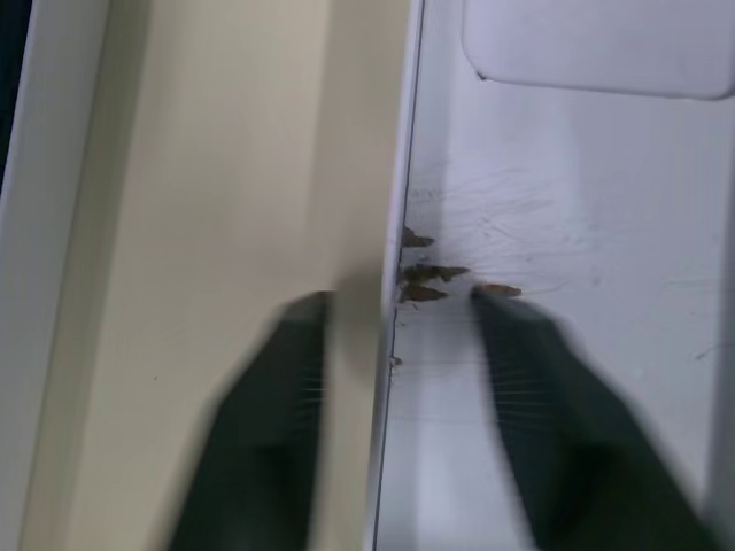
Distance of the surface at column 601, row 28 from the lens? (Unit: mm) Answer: approx. 110 millimeters
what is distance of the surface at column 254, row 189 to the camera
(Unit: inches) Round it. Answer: approx. 5 inches
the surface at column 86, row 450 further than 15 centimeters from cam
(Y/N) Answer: N
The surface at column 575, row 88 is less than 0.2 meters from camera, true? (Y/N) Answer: Y
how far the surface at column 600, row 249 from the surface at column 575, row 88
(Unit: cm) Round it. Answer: approx. 4 centimeters
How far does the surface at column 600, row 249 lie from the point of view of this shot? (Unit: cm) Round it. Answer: approx. 11 centimeters
